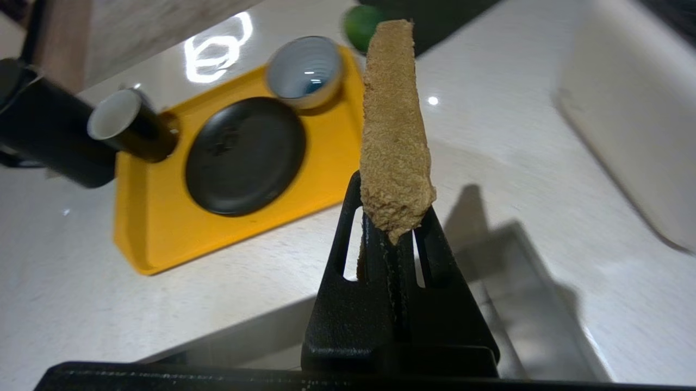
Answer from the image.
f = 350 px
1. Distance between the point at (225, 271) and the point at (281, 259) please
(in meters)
0.084
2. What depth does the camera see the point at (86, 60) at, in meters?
2.419
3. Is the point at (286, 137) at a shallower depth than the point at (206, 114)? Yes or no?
yes
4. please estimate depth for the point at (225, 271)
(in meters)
0.475
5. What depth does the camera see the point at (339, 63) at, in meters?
0.490
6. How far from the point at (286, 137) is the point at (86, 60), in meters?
2.717
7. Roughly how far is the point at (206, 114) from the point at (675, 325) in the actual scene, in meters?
0.665
